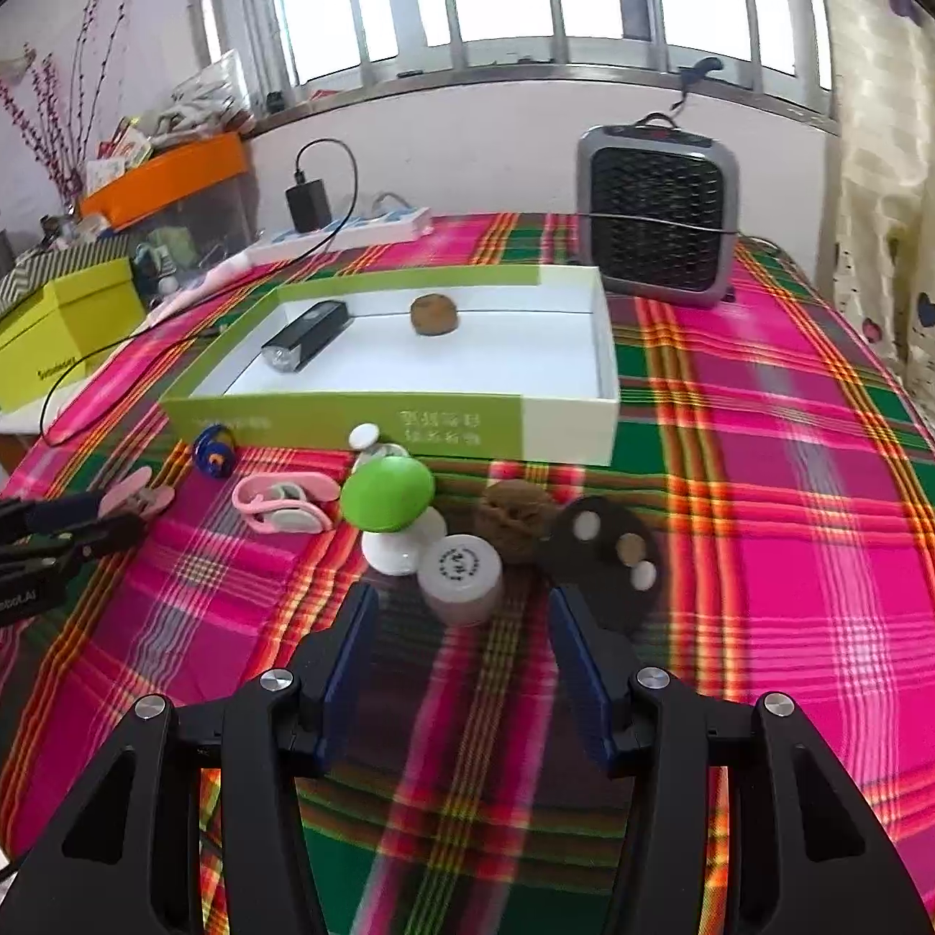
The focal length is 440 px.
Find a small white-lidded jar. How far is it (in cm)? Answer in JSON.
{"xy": [461, 576], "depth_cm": 13.5}
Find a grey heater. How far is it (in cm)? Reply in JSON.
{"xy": [657, 215], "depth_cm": 23.2}
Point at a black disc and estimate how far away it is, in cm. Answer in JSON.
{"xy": [600, 554], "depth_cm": 13.3}
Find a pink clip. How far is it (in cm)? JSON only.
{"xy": [283, 503], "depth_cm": 16.6}
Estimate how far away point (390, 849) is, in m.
0.09
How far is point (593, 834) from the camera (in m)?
0.09
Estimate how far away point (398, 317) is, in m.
0.30
